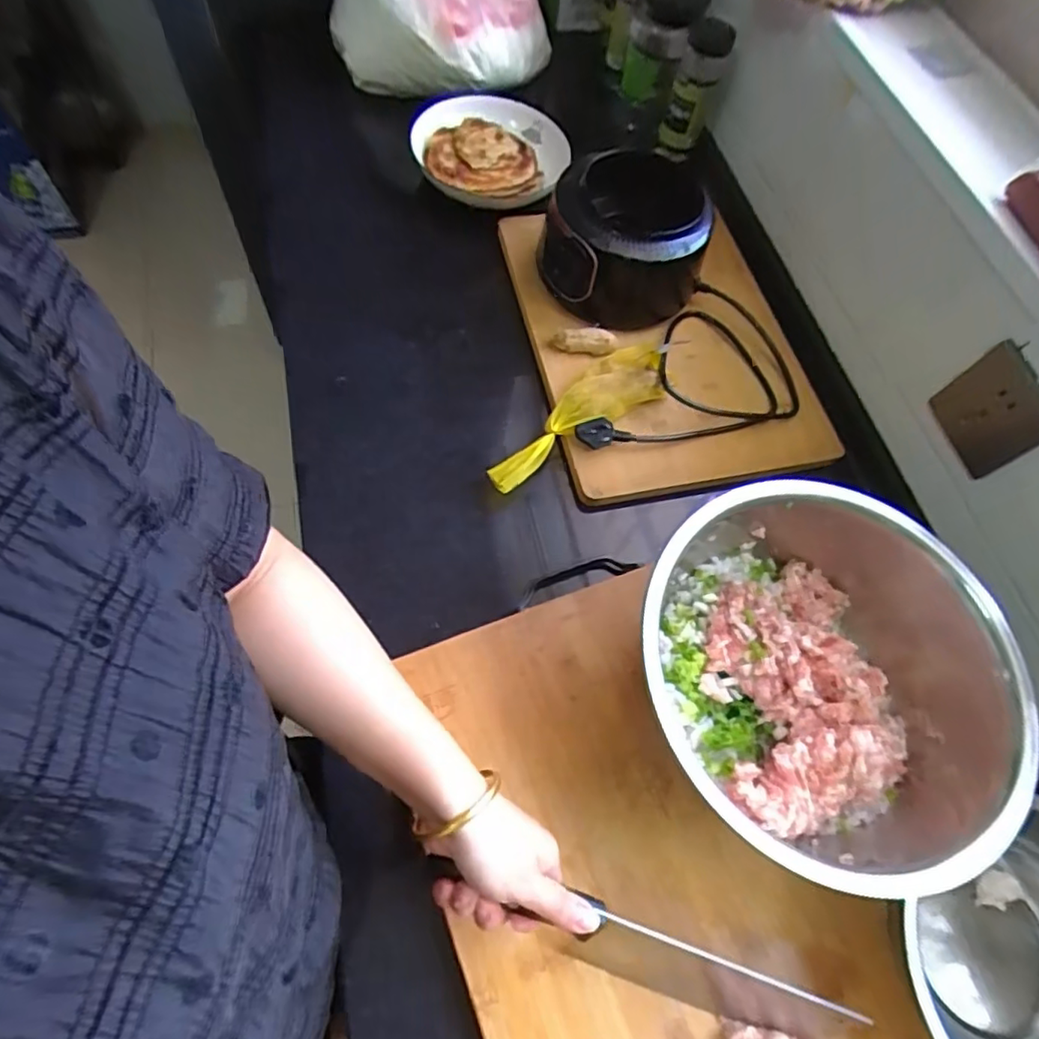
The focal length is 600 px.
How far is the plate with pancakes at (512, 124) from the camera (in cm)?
75.4
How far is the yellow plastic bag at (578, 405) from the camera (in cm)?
60.7
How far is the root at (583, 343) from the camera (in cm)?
66.2
